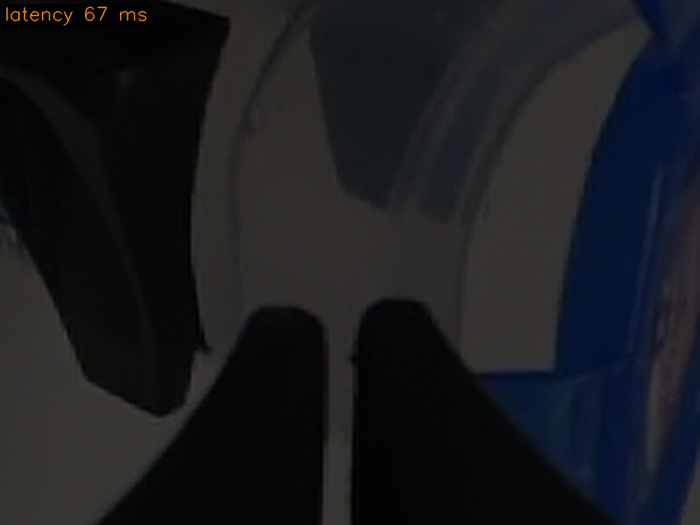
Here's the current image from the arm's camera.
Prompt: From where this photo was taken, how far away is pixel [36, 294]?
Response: around 345 mm

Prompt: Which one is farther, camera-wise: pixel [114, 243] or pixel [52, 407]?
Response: pixel [52, 407]

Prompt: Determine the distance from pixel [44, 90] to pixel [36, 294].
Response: around 195 mm

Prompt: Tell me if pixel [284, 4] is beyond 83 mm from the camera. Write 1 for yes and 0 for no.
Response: 1

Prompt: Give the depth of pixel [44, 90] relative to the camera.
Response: around 158 mm

